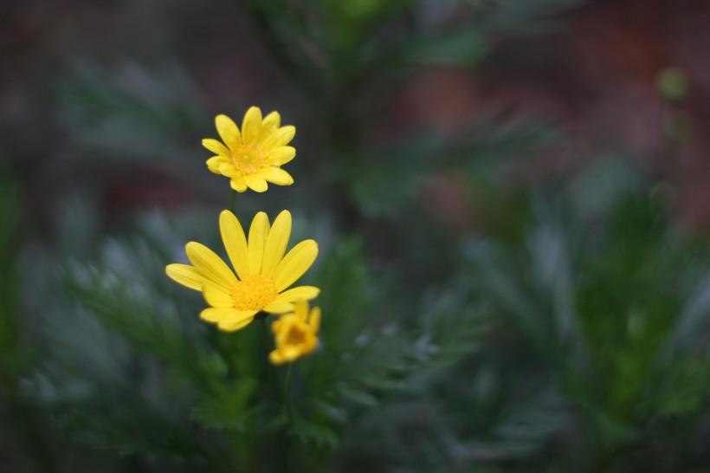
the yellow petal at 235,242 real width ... 0.6 cm.
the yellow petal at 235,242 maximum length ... 1.9 cm.
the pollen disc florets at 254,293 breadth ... 1.2 cm.
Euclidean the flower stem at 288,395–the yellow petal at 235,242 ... 4.6 cm.
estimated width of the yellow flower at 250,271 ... 3.8 cm.
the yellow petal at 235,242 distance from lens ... 30.1 cm.
